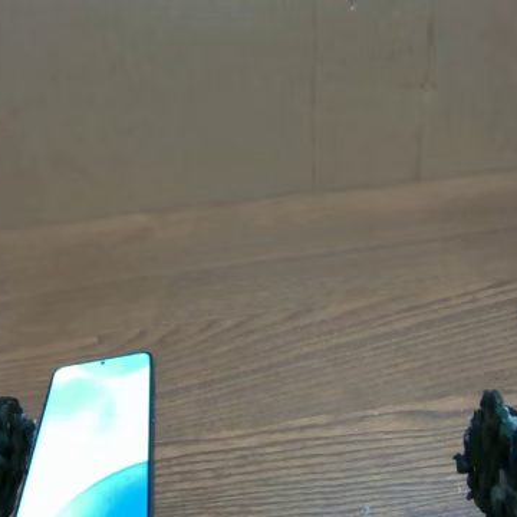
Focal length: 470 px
Measure the gap from the fingertips to the phone seen at 89,471.
The phone seen at 89,471 sits 22.7cm from the gripper's fingertips.
